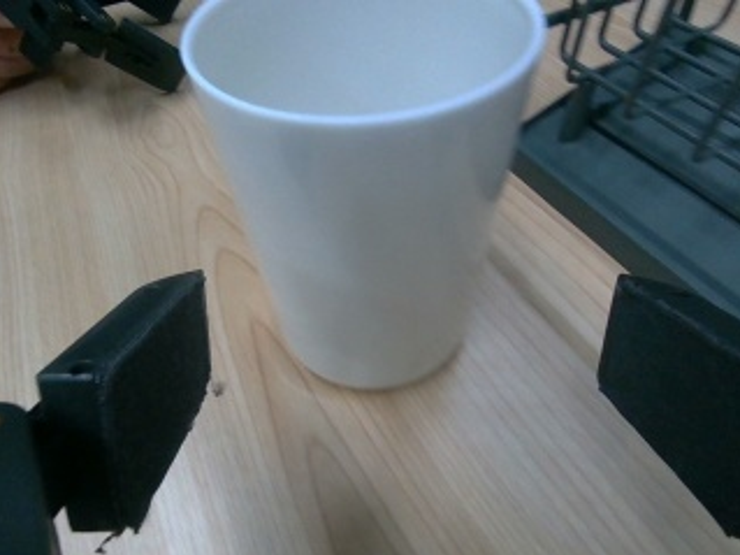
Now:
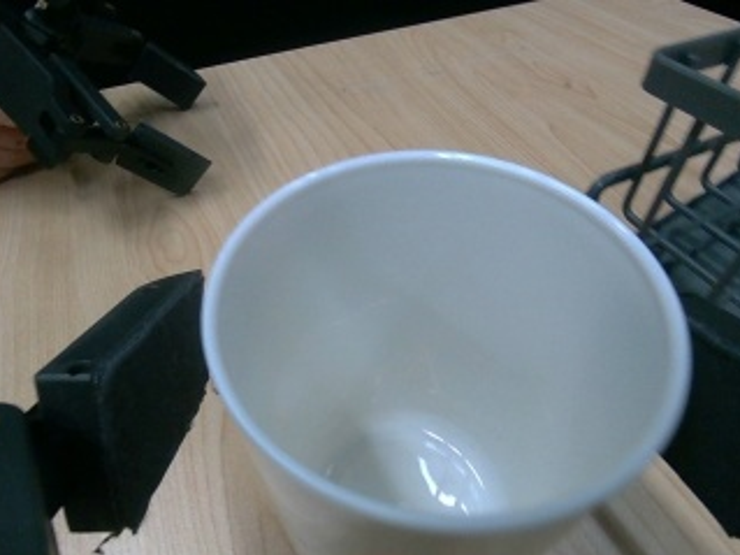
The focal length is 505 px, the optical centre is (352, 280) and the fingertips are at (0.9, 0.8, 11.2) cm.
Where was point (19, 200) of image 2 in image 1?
[17, 107]
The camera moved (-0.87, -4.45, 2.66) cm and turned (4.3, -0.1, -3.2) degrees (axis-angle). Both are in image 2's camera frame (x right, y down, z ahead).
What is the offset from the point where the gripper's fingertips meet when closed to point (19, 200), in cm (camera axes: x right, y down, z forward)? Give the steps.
Match in image 1: (17, 107)
Lens distortion: small
Without the rotation = (17, 107) rotated by (-4.3, 0.1, 3.2) degrees = (35, 131)
Disparity in y = 131 - 200 = -69 px
Pixels from centre = 131 - 280 = -149 px
Depth = (focal length × move down - pixels from centre × move ahead) / disparity = (505 × (-4.45) - (-149) × 2.66) / (-69) = (-2247.25 - (-396.34)) / (-69) = -1850.91 / (-69) = 26.8 cm
Right of the camera ≈ -17.9 cm
Down from the camera ≈ -4.2 cm
From the fingertips = (right, down, depth) - fingertips = (-17.9, -4.2, 26.8) - (0.9, 0.8, 11.2) = (-18.8, -5.0, 15.6) cm
Is that point where the fingertips would close? no
